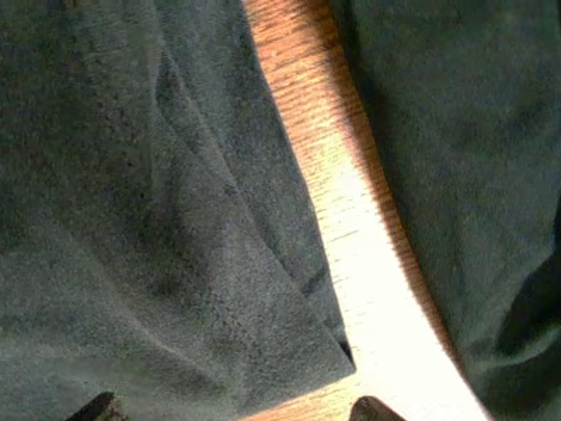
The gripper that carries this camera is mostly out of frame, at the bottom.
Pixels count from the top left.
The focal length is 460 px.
how far left right up down to get on the dark garment near (x=525, y=91)
(Unit: cm) Round it. right by 6, up by 6
How far to go forward till I'm level with the dark garment near (x=525, y=91)? (Unit: cm) Round it. 3
